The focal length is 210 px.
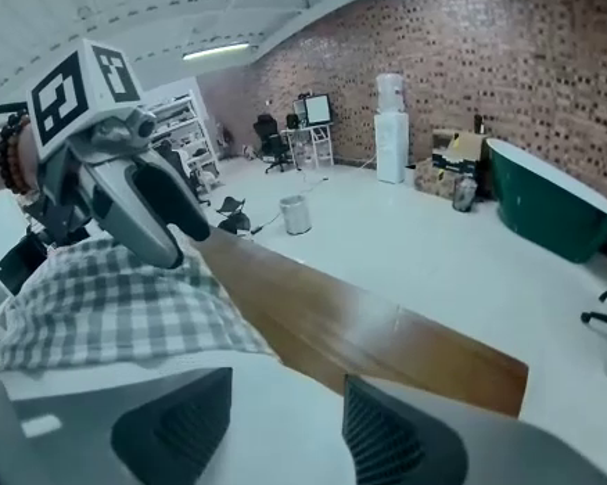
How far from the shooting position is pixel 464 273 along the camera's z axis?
114.8 cm

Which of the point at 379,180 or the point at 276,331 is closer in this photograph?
the point at 276,331

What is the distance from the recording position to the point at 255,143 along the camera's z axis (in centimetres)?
522.0

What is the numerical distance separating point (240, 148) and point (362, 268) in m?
5.878

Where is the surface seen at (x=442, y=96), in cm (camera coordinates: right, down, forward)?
(146.0, -156.8, 180.6)

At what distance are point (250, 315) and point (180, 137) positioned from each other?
172.50 inches

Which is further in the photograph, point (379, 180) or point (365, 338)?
point (379, 180)

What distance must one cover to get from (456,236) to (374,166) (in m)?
1.826

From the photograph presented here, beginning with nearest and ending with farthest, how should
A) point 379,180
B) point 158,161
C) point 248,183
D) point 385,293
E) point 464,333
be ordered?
point 158,161, point 464,333, point 385,293, point 379,180, point 248,183

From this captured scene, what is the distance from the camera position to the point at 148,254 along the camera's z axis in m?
0.127

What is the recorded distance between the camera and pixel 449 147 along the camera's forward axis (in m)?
1.742

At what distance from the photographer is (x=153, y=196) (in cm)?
19.0

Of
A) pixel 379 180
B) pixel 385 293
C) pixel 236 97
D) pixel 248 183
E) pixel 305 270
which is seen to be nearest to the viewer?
pixel 305 270

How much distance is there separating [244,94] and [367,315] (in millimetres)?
6048

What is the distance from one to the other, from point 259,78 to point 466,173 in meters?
4.384

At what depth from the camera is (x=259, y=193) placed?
9.901ft

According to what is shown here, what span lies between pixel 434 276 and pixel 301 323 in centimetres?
121.6

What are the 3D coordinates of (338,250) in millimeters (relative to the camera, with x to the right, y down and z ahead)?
(265, 55, 1579)

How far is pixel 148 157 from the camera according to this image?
0.174 m

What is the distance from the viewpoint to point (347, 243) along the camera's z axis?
163.4 cm

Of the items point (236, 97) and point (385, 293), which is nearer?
point (385, 293)

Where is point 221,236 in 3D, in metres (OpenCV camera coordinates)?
(-0.235, -0.021, 0.579)

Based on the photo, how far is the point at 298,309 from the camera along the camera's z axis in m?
0.305
